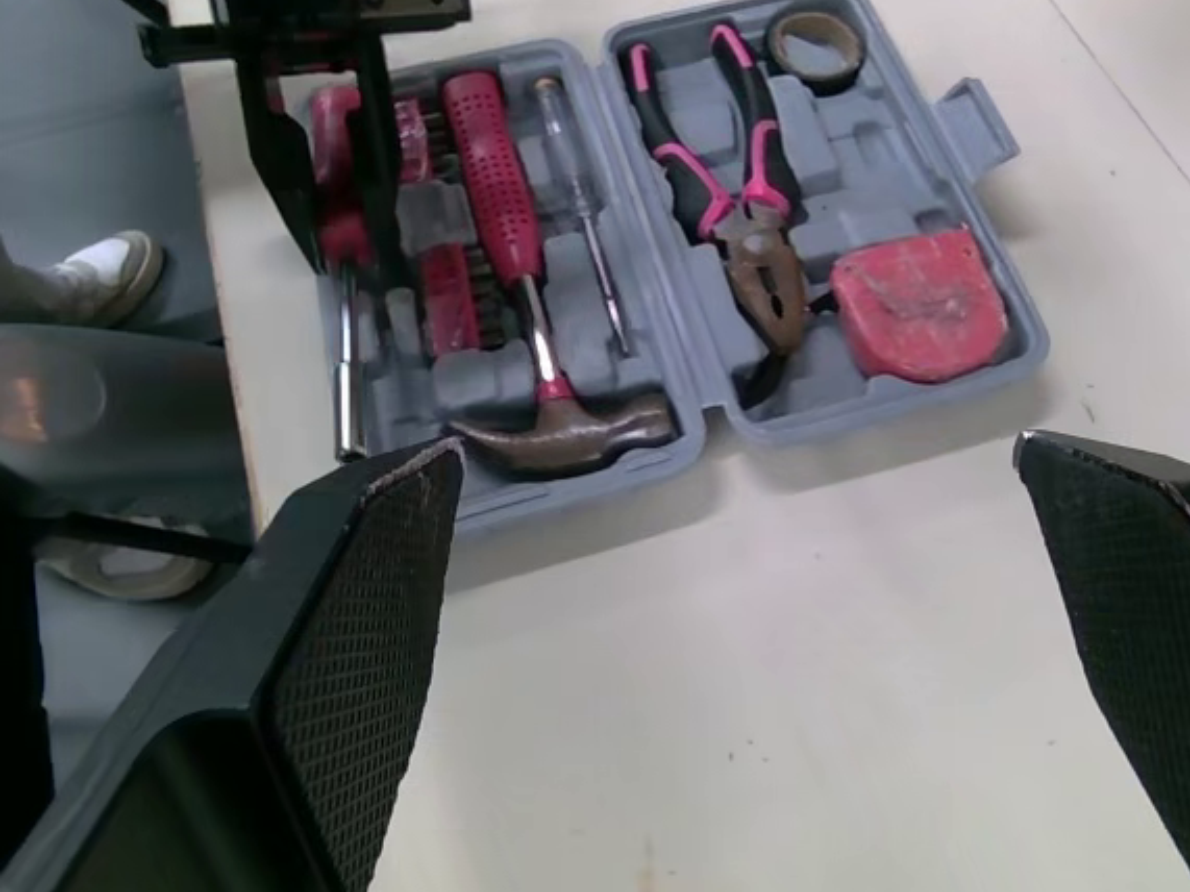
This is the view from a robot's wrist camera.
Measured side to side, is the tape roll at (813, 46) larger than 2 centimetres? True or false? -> True.
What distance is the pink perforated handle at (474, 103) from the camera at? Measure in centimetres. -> Approximately 33.8 centimetres.
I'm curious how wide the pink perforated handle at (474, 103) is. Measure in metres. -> Approximately 0.022 metres.
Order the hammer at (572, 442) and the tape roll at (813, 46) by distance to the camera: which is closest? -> Looks like the hammer.
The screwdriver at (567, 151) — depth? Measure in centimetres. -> 33.2 centimetres.
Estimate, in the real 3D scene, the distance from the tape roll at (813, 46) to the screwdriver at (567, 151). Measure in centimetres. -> Approximately 12.1 centimetres.
